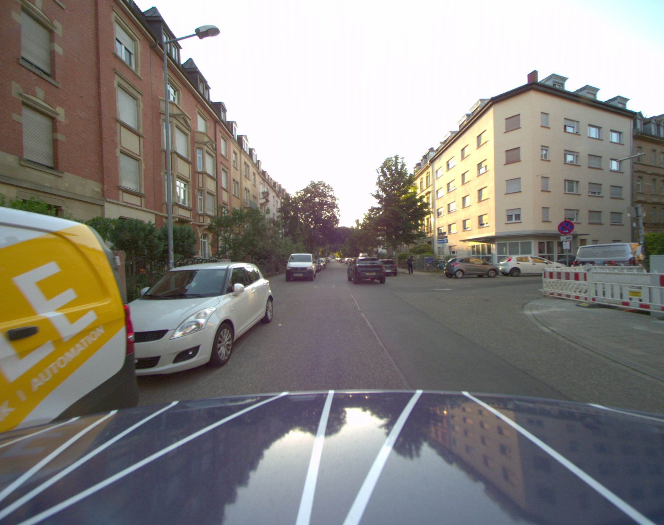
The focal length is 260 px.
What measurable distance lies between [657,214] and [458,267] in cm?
3242

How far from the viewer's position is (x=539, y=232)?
23.0 meters

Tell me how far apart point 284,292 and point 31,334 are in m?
11.5

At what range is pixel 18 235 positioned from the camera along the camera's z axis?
416 centimetres

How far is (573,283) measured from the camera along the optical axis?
26.6 ft

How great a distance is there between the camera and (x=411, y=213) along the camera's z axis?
2430cm

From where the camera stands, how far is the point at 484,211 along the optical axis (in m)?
26.8

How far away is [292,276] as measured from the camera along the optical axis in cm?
1753

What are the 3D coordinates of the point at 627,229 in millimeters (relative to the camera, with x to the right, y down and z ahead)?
(31983, -3503, 28070)

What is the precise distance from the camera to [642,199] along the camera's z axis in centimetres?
2889

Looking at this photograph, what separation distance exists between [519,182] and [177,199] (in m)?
28.5

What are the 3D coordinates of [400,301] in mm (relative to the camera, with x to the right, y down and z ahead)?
(2514, 1404, 9475)

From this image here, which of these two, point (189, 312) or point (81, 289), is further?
point (189, 312)

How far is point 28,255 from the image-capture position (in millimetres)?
1484

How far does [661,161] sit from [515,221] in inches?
966

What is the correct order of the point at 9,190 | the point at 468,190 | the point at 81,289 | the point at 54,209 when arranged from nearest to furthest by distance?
the point at 81,289
the point at 9,190
the point at 54,209
the point at 468,190

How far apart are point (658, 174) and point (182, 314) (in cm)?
4885

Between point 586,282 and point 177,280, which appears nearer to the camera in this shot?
point 177,280

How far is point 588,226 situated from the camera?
2564cm

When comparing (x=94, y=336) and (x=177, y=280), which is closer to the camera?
(x=94, y=336)

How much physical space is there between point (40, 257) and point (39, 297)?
24cm

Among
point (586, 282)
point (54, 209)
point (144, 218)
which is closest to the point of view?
point (586, 282)

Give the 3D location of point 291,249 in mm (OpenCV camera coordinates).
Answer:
(-4924, -1558, 31797)
